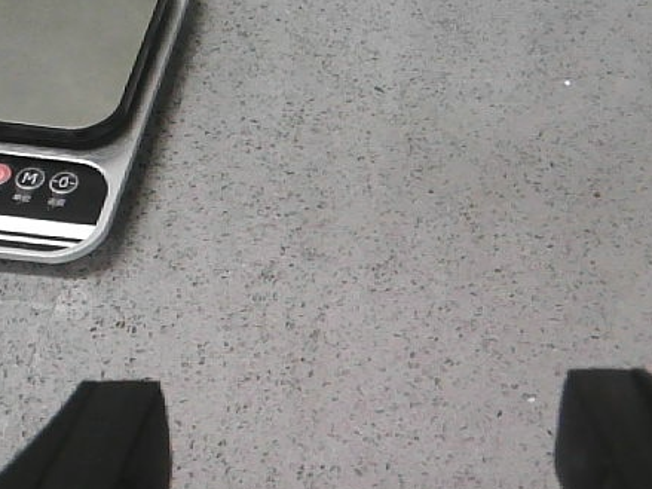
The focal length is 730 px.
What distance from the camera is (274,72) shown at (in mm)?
403

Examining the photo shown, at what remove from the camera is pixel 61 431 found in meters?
0.091

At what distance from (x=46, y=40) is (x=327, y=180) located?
14.9 centimetres

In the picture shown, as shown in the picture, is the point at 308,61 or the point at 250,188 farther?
the point at 308,61

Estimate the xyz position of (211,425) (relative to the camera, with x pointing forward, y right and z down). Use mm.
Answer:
(286, -44, 70)

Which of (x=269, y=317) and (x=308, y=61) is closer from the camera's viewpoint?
(x=269, y=317)

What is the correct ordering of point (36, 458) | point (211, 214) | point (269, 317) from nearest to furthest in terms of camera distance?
point (36, 458) → point (269, 317) → point (211, 214)

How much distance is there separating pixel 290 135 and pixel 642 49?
224 millimetres

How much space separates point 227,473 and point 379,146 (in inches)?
7.10

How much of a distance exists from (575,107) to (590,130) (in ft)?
0.057

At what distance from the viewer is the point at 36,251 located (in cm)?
30.2

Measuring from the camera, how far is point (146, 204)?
1.131 feet

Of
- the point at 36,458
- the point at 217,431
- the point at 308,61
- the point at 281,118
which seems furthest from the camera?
the point at 308,61

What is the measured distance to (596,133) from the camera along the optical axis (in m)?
0.391

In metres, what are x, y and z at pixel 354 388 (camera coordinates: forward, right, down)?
(0.298, 0.012, 0.059)

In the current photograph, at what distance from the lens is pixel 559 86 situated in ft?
1.345

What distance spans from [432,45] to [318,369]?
21.8 cm

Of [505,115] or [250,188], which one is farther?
[505,115]

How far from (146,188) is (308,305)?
0.099 meters

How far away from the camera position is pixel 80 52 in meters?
0.350

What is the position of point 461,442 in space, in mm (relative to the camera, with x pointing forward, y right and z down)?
(288, 53, 77)

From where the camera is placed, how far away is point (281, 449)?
282 mm

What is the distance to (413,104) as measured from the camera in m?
0.395
